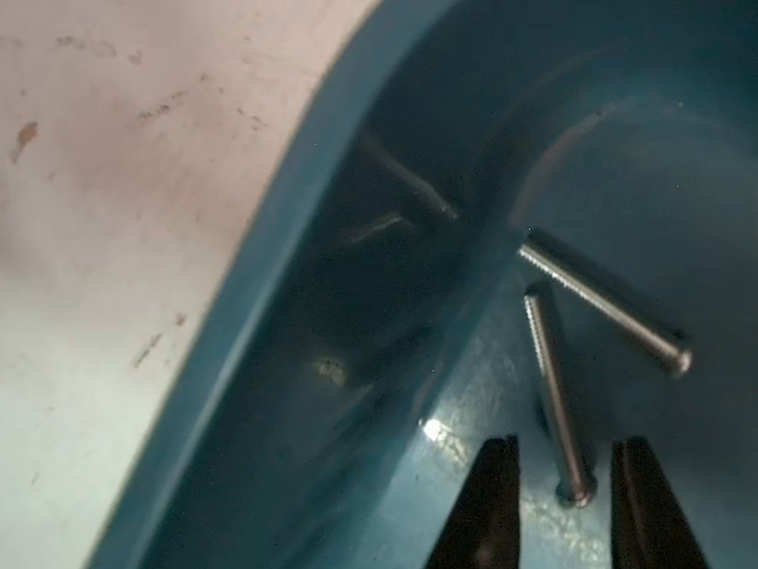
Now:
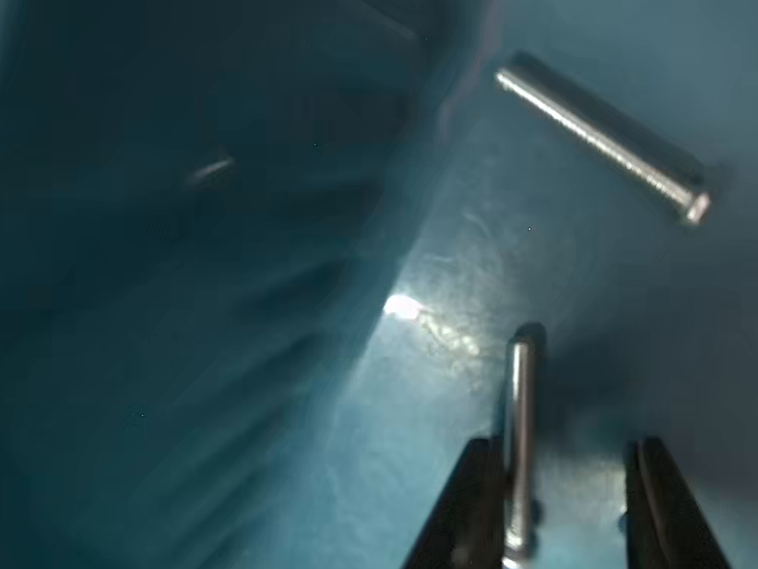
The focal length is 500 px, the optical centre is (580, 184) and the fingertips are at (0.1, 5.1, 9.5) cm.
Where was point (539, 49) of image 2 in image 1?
[554, 227]
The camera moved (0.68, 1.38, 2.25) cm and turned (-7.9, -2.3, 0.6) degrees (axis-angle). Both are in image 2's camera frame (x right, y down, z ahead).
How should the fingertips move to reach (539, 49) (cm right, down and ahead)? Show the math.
In image 1: (554, 227)
Lens distortion: small, but non-square pixels can throw off triangulation
Depth ≈ 8.9 cm
Right of the camera ≈ -0.7 cm
Down from the camera ≈ -2.2 cm
Offset = (right, down, depth) − fingertips = (-0.7, -2.2, 8.9) − (0.1, 5.1, 9.5) = (-0.8, -7.3, -0.6) cm
Would closing now pinch that exact spot? no
